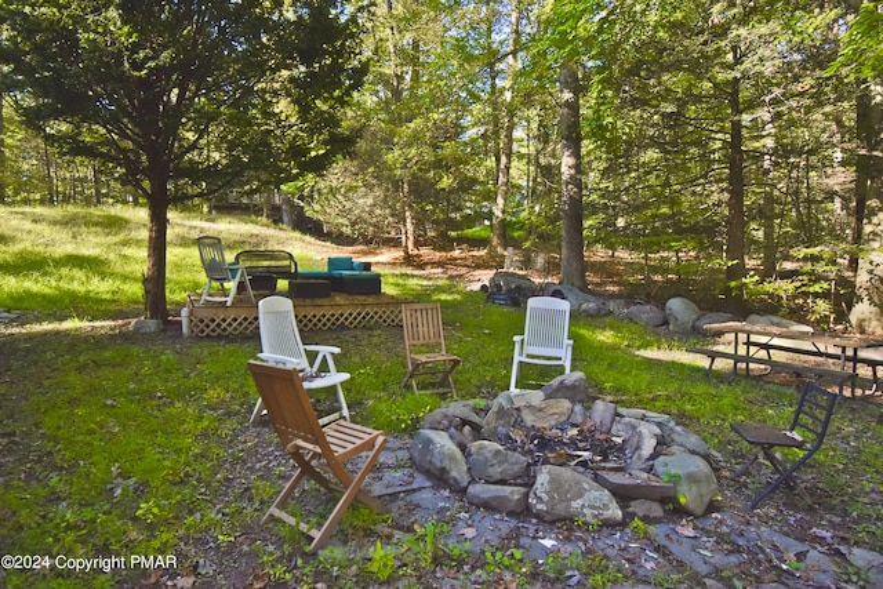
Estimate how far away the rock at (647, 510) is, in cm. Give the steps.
Endpoints: (627, 507), (664, 514)
Physical size ≈ 25.2 cm
Size in pixels = √((664 - 627)² + (514 - 507)²) = 38 px
Focal length ≈ 520 px
Distance from the camera = focal length × physical size / size in pixels = 520 × 25.2 / 38 = 344.8 cm
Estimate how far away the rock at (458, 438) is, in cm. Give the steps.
Endpoints: (447, 428), (466, 450)
Physical size ≈ 23.6 cm
Size in pixels = √((466 - 447)² + (450 - 428)²) = 29 px
Distance from the camera = focal length × physical size / size in pixels = 520 × 23.6 / 29 = 423.2 cm
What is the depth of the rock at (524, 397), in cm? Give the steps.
Endpoints: (511, 400), (544, 396)
Physical size ≈ 31.4 cm
Size in pixels = √((544 - 511)² + (400 - 396)²) = 33 px
Distance from the camera = focal length × physical size / size in pixels = 520 × 31.4 / 33 = 494.8 cm
